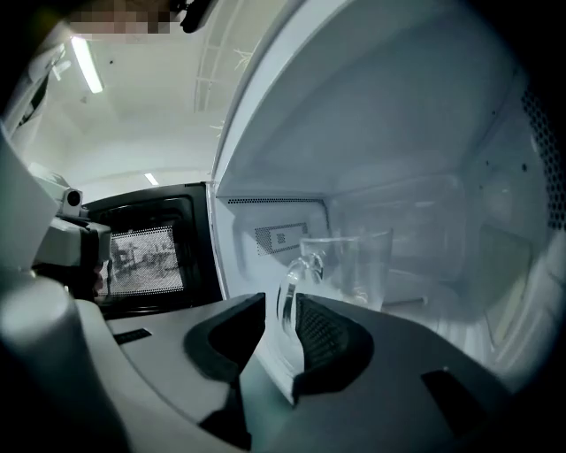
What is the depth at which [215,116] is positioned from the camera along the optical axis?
78.85 inches

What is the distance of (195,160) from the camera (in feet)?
7.010

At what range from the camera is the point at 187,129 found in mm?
1835

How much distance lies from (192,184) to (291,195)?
0.177 m

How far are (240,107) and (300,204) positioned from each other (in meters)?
0.225

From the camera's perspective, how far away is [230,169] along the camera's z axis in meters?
0.111

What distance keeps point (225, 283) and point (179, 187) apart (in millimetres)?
171

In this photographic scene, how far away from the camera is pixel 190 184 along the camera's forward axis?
0.178 m

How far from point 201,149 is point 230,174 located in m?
2.871

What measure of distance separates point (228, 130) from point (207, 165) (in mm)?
2855

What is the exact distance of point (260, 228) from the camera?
23.3cm

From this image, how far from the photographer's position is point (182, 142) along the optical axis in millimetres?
1879

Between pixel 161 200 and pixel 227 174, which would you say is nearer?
pixel 227 174

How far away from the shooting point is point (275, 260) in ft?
0.834

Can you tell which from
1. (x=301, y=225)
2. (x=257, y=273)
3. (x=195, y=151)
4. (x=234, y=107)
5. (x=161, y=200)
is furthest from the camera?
(x=195, y=151)

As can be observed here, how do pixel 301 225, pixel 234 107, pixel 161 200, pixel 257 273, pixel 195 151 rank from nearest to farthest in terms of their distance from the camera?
pixel 234 107 → pixel 161 200 → pixel 257 273 → pixel 301 225 → pixel 195 151

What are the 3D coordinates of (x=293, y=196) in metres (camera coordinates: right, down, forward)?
(0.021, -0.057, 0.265)

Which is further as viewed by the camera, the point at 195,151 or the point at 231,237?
the point at 195,151

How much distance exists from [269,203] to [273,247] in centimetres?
8.2

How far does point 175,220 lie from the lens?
0.580 feet

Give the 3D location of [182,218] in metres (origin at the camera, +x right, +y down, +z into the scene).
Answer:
(-0.156, -0.011, 0.180)

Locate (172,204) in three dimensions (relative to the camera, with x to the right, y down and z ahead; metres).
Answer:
(-0.171, -0.032, 0.171)

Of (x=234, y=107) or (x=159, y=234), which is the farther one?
(x=159, y=234)
